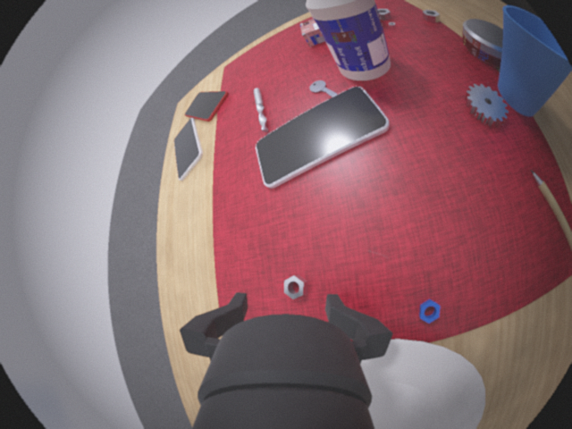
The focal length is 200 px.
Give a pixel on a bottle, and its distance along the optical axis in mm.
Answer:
[353,36], 131 mm

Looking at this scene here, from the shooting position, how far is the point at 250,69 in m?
0.313

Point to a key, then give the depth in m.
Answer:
[321,88], 0.213 m

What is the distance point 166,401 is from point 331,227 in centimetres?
260.2

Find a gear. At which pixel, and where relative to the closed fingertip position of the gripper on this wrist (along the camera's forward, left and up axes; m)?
(482, 108), offset (-0.045, -0.188, 0.173)

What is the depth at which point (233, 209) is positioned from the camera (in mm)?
244

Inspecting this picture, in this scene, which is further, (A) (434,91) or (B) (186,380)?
(B) (186,380)

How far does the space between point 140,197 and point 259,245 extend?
8.416 ft

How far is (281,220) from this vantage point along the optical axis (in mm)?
206

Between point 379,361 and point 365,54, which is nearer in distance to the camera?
point 379,361

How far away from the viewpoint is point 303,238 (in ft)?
0.621

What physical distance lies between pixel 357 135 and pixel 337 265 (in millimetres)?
123

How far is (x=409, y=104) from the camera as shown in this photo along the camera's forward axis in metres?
0.158

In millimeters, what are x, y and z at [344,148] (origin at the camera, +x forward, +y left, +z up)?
(180, -56, 63)

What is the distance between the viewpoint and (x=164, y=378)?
4.054 ft

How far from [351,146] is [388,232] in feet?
0.290

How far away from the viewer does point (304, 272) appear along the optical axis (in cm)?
18.1

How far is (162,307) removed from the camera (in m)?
0.301

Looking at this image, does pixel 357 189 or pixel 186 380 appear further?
pixel 186 380

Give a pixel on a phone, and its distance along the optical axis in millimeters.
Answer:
[319,135], 194 millimeters

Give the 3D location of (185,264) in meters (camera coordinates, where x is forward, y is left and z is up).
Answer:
(0.279, 0.157, -0.079)

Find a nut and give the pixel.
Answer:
(290,290)
